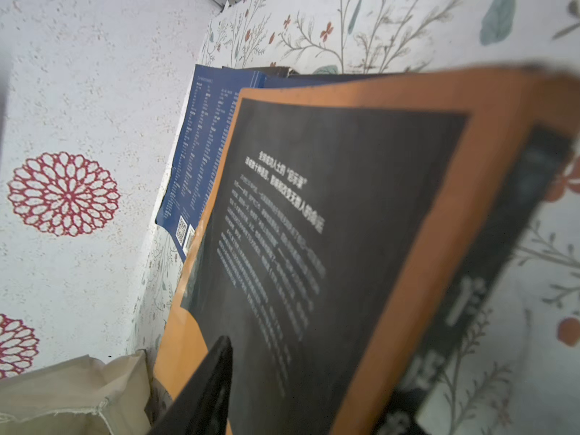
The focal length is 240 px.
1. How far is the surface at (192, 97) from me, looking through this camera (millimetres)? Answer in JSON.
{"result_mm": 274}
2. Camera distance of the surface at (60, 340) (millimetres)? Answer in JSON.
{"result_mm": 586}
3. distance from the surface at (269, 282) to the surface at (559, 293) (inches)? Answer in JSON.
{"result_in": 4.4}
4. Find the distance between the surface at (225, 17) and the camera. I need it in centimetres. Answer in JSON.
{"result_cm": 40.9}
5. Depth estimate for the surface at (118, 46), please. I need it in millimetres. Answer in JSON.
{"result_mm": 449}
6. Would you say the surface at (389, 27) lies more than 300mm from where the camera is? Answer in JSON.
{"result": false}
